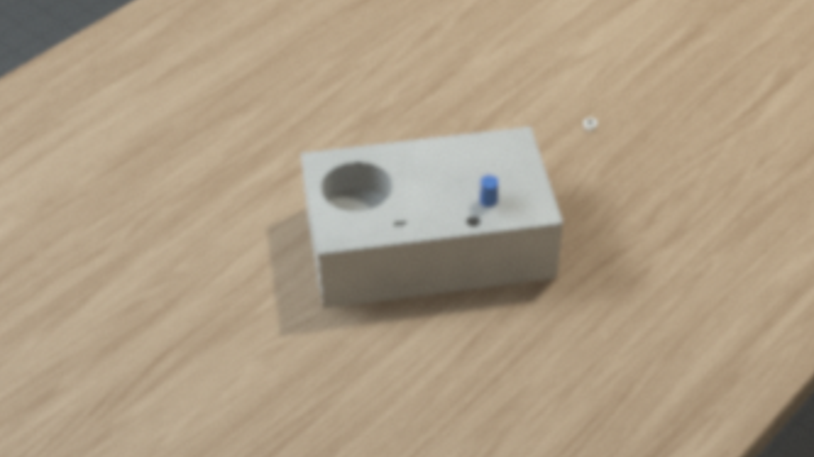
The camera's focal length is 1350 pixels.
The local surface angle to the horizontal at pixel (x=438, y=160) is 0°.
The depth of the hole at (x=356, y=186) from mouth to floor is 2.7 cm.
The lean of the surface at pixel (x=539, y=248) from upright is 0°.
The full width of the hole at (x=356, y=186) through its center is 5.2 cm.
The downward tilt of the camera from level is 46°.
